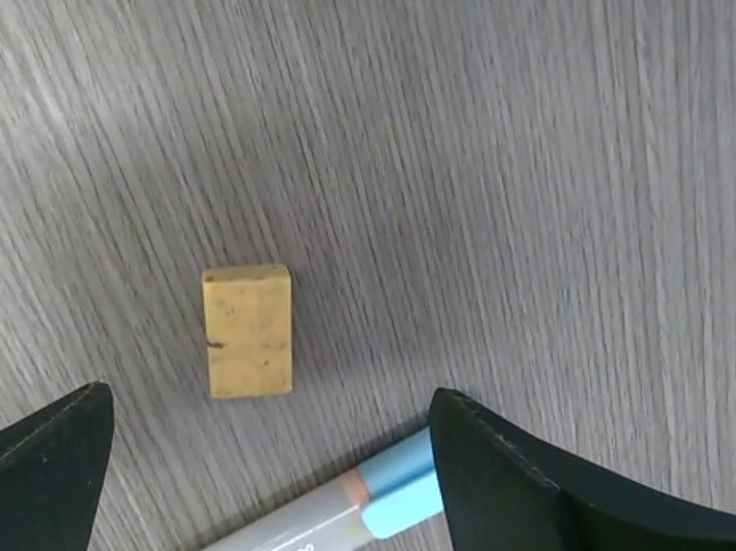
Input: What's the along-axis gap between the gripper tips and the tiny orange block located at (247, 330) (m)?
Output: 0.018 meters
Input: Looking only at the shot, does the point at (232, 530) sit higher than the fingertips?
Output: no
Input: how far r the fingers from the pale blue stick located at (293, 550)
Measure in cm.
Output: 6.1 centimeters
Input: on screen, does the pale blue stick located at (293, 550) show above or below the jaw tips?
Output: below
